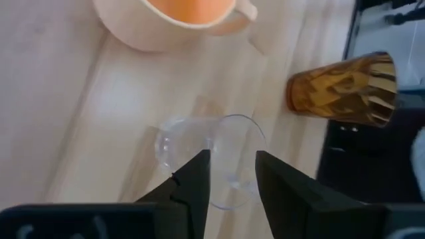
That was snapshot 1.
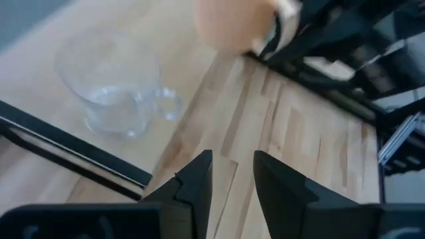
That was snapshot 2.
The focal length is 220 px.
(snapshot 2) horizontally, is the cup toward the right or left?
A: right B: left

B

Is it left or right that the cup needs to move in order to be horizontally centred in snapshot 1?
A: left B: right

A

